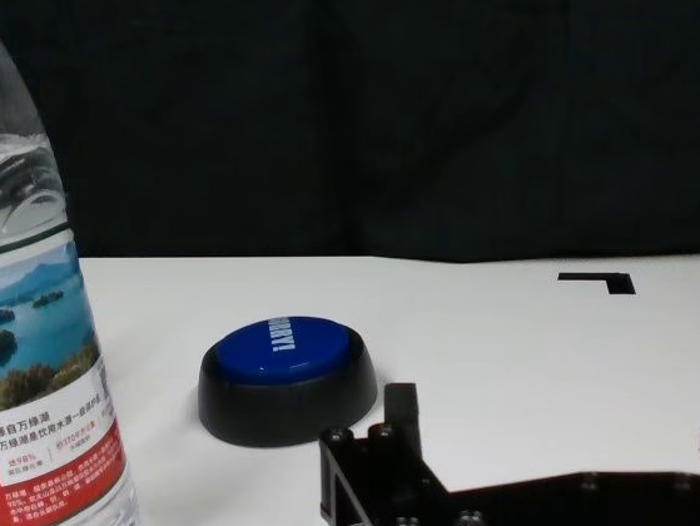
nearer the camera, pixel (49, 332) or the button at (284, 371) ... pixel (49, 332)
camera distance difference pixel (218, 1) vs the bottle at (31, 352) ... 0.33 m
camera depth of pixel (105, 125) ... 0.60 m
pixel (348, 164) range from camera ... 0.59 m
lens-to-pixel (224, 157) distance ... 0.60 m
